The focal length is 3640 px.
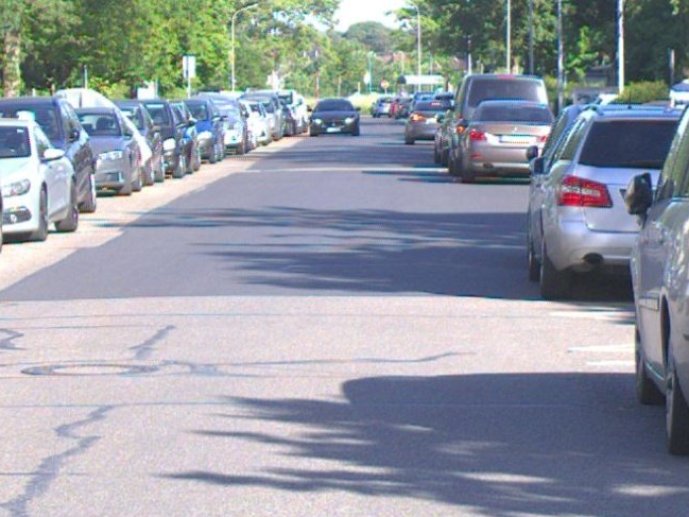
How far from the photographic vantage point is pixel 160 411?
1759 centimetres

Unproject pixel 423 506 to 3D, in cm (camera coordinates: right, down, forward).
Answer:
(29, 91, 1339)

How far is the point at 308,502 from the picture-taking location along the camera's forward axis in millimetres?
13549

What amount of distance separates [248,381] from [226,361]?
4.23ft

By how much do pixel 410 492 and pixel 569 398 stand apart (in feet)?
15.2

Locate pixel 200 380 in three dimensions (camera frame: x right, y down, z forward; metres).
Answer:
(-0.77, 0.65, 19.59)

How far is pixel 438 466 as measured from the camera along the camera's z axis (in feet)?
49.1

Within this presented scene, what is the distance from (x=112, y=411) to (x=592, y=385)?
9.56ft

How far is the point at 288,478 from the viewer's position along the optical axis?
14506 millimetres

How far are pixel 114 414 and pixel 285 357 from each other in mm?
4010

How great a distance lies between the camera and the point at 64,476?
1443 cm

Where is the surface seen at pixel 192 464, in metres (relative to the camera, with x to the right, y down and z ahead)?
(-0.63, 0.84, 14.98)

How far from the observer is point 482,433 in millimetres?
16437

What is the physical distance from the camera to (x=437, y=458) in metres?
15.3

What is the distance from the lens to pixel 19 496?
13715 mm

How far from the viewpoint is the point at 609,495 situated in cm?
1390
